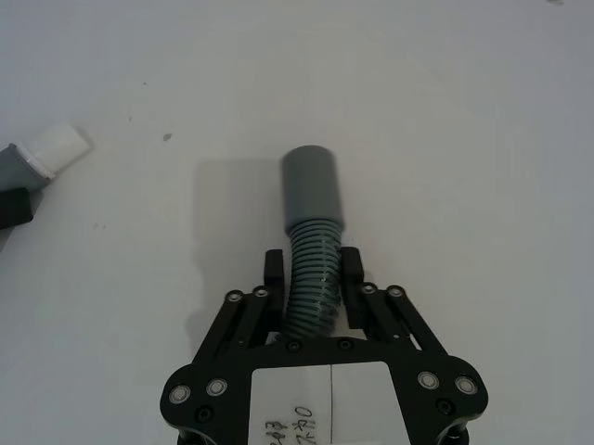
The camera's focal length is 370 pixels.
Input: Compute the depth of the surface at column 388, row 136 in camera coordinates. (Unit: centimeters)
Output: 18.2 cm
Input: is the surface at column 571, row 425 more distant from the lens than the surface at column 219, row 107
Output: nope
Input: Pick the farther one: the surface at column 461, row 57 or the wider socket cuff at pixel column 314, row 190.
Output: the surface at column 461, row 57
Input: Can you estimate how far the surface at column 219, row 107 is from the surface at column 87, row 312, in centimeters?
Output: 11.6 cm
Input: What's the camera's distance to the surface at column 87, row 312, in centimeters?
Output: 15.2 cm
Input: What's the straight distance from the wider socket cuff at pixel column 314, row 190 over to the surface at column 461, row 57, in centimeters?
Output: 11.8 cm
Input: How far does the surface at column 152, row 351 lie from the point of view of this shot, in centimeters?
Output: 14.6 cm
